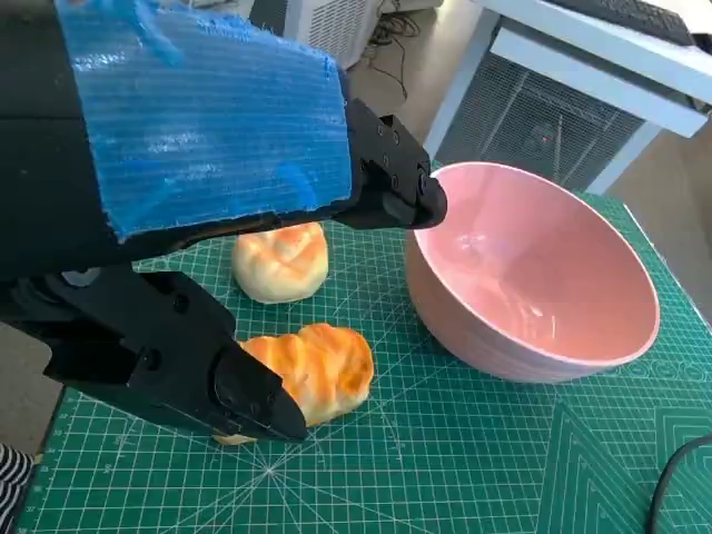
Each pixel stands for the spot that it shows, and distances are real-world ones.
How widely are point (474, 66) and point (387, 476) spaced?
1.185 meters

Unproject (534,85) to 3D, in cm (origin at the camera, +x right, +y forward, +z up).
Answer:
(48.5, 116.8, 49.8)

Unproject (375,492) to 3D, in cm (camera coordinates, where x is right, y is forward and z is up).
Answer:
(1.3, 27.6, -14.1)

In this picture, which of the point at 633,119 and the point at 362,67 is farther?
the point at 362,67

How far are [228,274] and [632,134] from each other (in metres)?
1.212

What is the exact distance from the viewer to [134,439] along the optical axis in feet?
0.846

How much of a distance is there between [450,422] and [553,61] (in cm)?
100.2

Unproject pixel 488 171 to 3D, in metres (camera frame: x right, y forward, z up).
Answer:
(0.116, 0.377, 0.085)

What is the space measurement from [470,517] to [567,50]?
3.533 ft

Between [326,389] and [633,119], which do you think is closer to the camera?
[326,389]

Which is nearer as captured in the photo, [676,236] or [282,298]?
[282,298]

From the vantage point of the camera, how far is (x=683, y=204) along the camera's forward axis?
6.585 feet

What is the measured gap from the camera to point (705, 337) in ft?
1.504

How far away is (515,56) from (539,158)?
1.185 feet

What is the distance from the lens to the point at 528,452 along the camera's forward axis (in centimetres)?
32.1

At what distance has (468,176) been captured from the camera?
0.371 metres

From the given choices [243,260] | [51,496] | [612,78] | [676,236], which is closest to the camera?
[51,496]

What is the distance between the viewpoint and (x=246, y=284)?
32.4 centimetres

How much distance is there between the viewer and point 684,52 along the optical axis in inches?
37.23

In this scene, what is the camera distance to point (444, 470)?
0.296m

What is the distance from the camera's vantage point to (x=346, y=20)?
68.55 inches

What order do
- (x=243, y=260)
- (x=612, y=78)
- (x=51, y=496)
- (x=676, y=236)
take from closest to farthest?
(x=51, y=496)
(x=243, y=260)
(x=612, y=78)
(x=676, y=236)

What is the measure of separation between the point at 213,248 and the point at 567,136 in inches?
46.50
